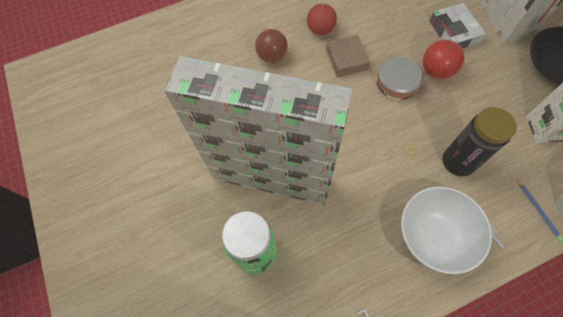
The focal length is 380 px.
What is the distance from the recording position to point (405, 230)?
61.9 centimetres

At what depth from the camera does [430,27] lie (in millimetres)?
813

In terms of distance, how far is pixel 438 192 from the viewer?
0.62 metres

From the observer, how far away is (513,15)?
74.4 cm

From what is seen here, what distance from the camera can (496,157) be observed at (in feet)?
2.26

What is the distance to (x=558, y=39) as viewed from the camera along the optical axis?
0.77m

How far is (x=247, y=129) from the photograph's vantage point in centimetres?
46.4

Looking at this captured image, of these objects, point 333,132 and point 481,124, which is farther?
point 481,124

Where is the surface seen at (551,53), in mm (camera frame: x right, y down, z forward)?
(550, -215, 771)

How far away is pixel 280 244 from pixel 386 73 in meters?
0.38

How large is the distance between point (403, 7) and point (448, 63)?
21.1 centimetres

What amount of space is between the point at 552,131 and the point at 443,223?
24.9 centimetres

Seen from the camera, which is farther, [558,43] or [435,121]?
[558,43]

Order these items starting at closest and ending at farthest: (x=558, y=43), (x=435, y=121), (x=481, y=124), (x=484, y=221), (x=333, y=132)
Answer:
(x=333, y=132)
(x=481, y=124)
(x=484, y=221)
(x=435, y=121)
(x=558, y=43)

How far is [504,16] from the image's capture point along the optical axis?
769 mm

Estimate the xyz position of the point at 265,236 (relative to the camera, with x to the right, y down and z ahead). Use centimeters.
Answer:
(-2.1, 10.4, 50.6)

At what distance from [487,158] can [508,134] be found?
0.222ft

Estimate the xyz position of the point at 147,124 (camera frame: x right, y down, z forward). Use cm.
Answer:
(-26.2, -6.6, 74.1)

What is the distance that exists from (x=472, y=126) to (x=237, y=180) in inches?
15.20

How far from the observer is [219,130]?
48.6cm

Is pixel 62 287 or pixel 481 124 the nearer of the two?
pixel 481 124

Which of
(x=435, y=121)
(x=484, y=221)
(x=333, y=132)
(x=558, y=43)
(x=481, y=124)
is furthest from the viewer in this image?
(x=558, y=43)

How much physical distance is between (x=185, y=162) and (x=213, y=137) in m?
0.22
